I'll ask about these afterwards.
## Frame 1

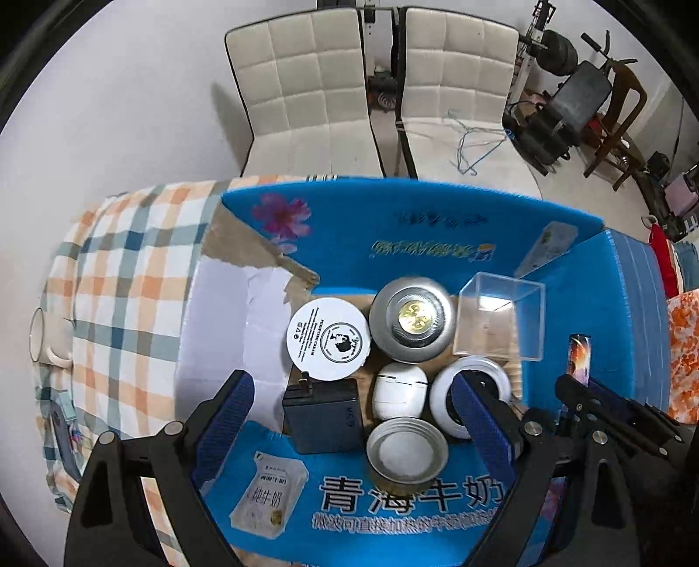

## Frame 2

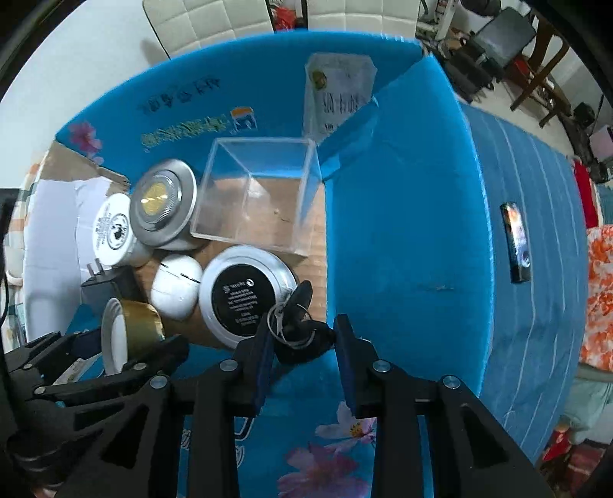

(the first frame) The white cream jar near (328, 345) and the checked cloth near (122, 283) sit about 31.4 cm from each other.
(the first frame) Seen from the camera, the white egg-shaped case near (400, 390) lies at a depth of 20.9 cm.
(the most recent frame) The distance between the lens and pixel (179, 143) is 15.3 cm.
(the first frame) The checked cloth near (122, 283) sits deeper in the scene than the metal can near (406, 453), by 10.0 cm.
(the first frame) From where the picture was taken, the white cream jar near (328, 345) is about 20.3 cm away.
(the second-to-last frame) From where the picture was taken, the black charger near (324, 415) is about 18.1 cm away.
